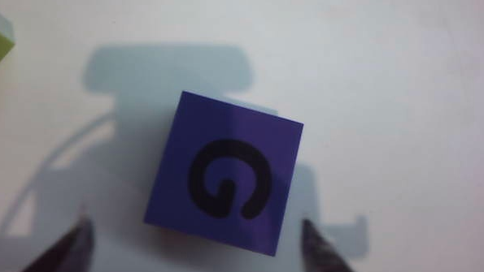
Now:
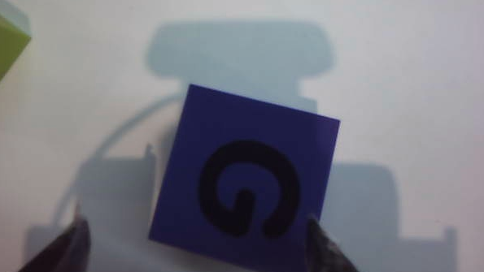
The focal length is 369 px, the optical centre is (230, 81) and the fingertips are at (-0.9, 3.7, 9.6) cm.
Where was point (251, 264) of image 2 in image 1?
[231, 241]
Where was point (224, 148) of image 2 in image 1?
[210, 145]
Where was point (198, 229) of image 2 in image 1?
[187, 213]
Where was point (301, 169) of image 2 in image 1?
[273, 163]
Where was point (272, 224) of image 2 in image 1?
[248, 208]
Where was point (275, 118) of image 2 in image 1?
[253, 120]
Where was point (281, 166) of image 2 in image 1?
[257, 161]
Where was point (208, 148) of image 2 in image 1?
[197, 145]
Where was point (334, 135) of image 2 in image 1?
[298, 135]
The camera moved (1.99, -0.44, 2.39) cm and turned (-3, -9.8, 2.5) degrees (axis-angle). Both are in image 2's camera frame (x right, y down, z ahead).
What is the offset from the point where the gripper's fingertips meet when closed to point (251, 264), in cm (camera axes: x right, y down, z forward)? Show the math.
Same point in image 1: (231, 241)
Lens distortion: small
Without the rotation = (231, 241) rotated by (3, 9.8, -2.5) degrees = (301, 219)
Shift in x = 301 - 251 = 50 px
Pixels from centre = 301 - 230 = 71 px
Depth = (focal length · move right - pixels from centre · move ahead) / shift = (369 · 1.99 - 71 · 2.39) / 50 = (734.31 - 169.69) / 50 = 564.62 / 50 = 11.3 cm
Right of the camera = (x - centre x) · depth / focal length = (251 - 230) · 11.3 / 369 = 0.6 cm
Down from the camera = (y - centre y) · depth / focal length = (264 - 81) · 11.3 / 369 = 5.6 cm
From the fingertips = (right, down, depth) - fingertips = (0.6, 5.6, 11.3) - (-0.9, 3.7, 9.6) = (1.5, 1.9, 1.7) cm
If I closed now, would that point be between the fingertips? no
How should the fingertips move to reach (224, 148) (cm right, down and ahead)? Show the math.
Same point in image 1: (210, 145)
Lens distortion: small
Without the rotation = (210, 145) rotated by (3, 9.8, -2.5) degrees = (276, 125)
Shift in x = 276 - 224 = 52 px
Pixels from centre = 276 - 230 = 46 px
Depth = (focal length · move right - pixels from centre · move ahead) / shift = (369 · 1.99 - 46 · 2.39) / 52 = (734.31 - 109.94) / 52 = 624.37 / 52 = 12.0 cm
Right of the camera = (x - centre x) · depth / focal length = (224 - 230) · 12.0 / 369 = -0.2 cm
Down from the camera = (y - centre y) · depth / focal length = (148 - 81) · 12.0 / 369 = 2.2 cm
From the fingertips = (right, down, depth) - fingertips = (-0.2, 2.2, 12.0) - (-0.9, 3.7, 9.6) = (0.7, -1.5, 2.4) cm
If I closed now, would that point be between the fingertips? no
